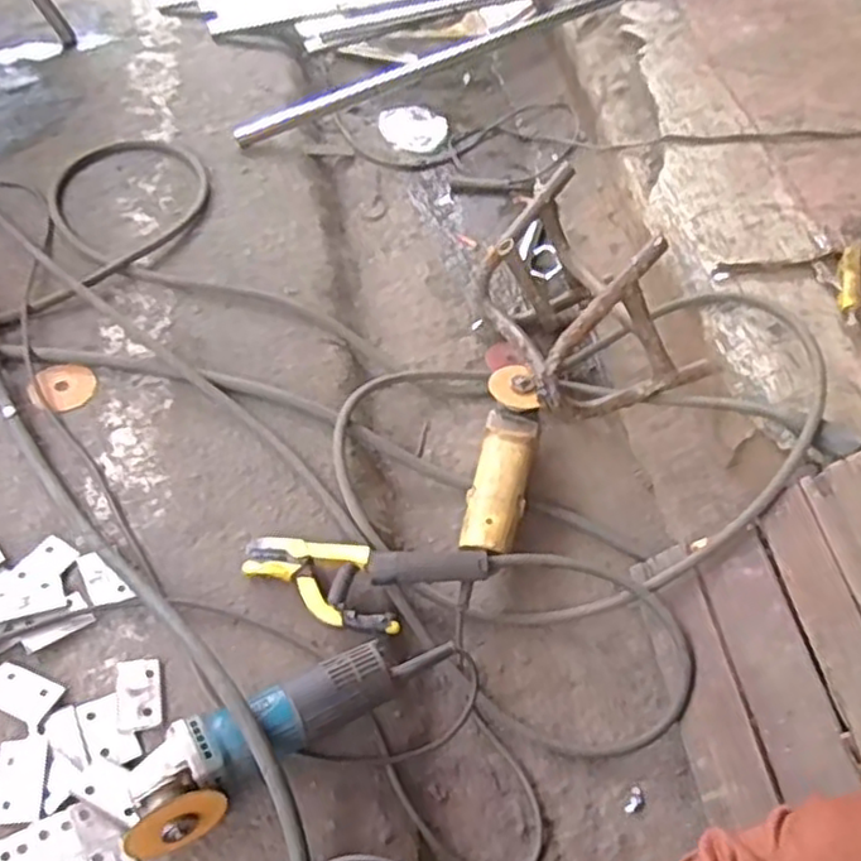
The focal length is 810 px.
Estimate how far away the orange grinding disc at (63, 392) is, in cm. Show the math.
Opposite edges: (28, 389), (98, 388)
Physical size ≈ 8.3 cm
Apparent size = √((98 − 28)² + (389 − 388)²) = 70 px
Distance = focal length × physical size / apparent size = 810 × 8.3 / 70 = 96.0 cm
